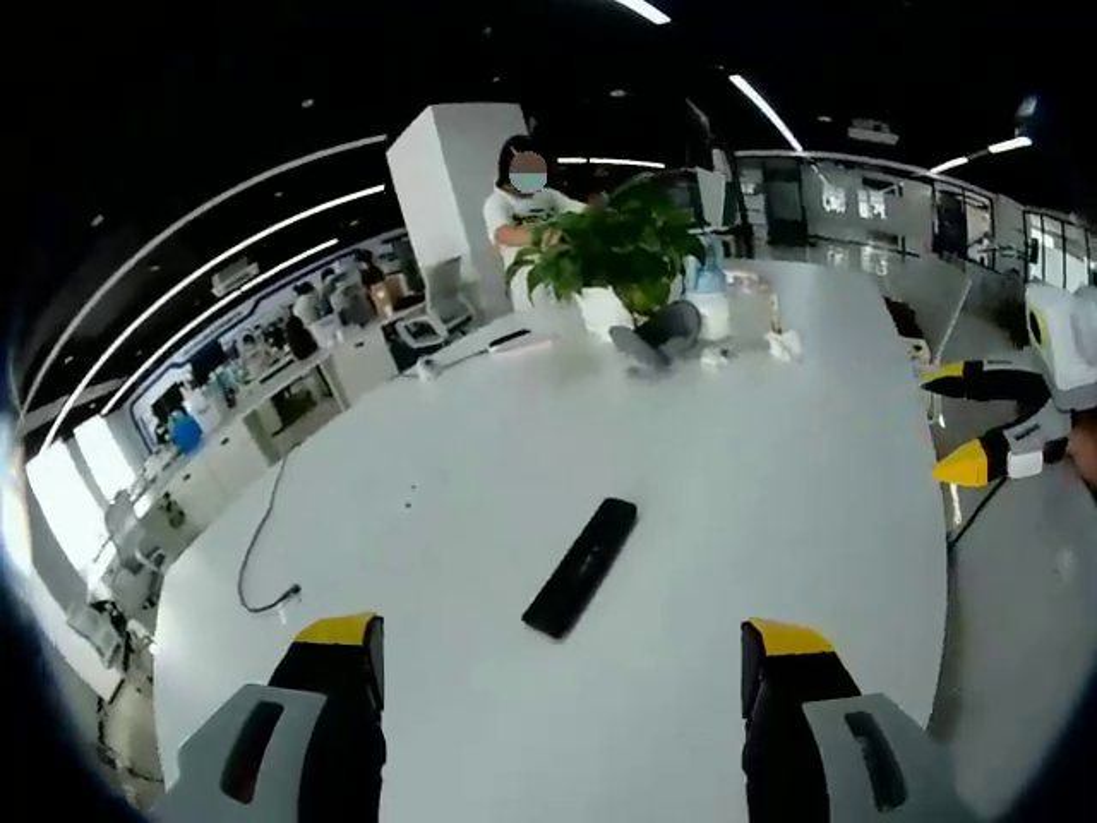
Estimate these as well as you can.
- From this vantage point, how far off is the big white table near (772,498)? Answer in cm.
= 31.5
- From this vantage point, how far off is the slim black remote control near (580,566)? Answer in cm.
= 30.2
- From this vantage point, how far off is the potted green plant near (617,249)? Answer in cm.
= 54.0
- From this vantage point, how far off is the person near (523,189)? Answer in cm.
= 117.4
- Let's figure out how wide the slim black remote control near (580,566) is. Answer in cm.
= 4.1
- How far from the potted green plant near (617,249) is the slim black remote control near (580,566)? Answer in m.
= 0.497
